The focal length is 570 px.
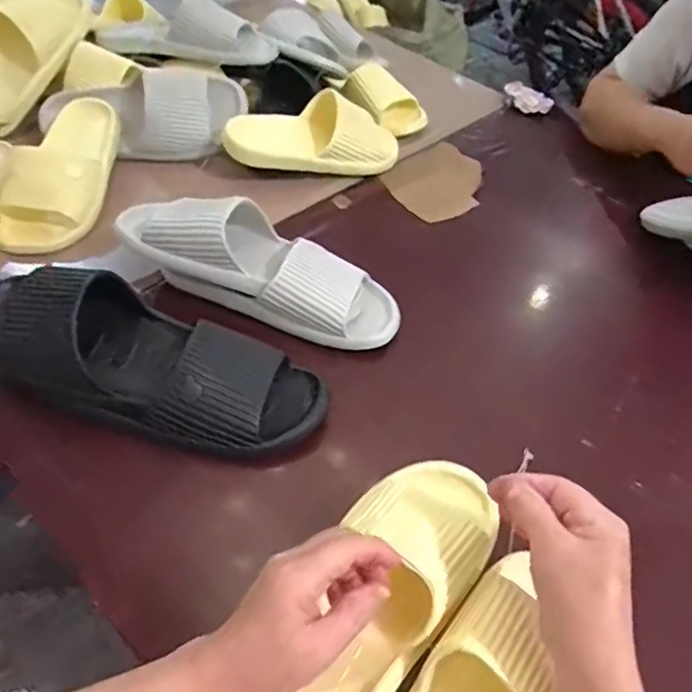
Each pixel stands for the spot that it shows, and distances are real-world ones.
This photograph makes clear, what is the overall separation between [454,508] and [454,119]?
2.504 feet

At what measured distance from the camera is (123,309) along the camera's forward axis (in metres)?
0.56

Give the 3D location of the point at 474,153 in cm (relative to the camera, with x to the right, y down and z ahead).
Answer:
(20.9, -31.3, 93.1)

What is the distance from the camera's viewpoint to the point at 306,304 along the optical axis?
0.59 metres

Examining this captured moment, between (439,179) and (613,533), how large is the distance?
2.052 ft

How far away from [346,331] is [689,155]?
22.74 inches

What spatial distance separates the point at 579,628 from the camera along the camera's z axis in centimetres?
32.3

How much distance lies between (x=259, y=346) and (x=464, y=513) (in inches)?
9.05

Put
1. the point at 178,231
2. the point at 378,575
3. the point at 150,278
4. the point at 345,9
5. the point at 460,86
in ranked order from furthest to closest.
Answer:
the point at 345,9 > the point at 460,86 > the point at 150,278 > the point at 178,231 > the point at 378,575

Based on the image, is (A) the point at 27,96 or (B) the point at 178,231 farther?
(A) the point at 27,96

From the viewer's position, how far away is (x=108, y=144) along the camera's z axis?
75.5 centimetres

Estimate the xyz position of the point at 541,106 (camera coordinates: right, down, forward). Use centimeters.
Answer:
(34.9, -42.7, 101.9)

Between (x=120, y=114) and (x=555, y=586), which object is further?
(x=120, y=114)

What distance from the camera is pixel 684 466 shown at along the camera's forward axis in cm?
61.4

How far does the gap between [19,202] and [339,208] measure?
0.39 m

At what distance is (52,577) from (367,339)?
0.93 m

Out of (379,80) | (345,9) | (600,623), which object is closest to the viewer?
(600,623)

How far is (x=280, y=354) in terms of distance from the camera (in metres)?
0.53

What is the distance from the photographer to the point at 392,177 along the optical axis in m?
0.84

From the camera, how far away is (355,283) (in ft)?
2.05

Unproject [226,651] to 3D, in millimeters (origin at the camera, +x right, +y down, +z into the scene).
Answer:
(-70, 178, 334)

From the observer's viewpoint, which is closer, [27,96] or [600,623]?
[600,623]

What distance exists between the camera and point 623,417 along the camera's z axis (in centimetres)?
65.0
